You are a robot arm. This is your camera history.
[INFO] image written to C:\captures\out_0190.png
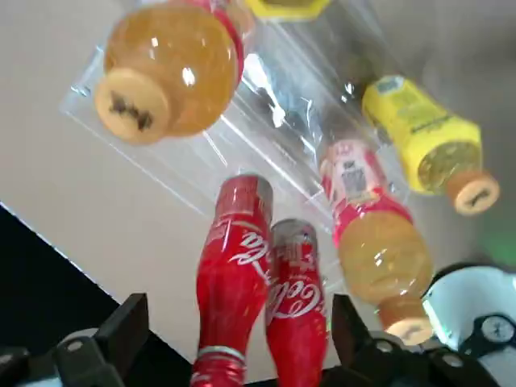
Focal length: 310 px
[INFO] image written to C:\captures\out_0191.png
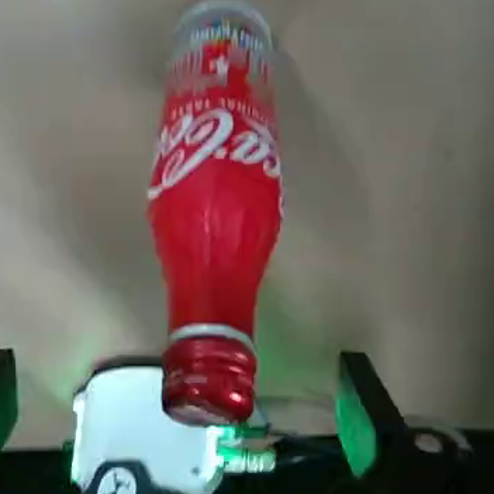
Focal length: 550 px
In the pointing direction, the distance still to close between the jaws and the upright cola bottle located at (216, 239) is 0.029m.
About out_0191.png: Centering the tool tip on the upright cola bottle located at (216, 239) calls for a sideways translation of 0.010m to the right.
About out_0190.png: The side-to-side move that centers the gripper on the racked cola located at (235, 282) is 0.008m to the left.
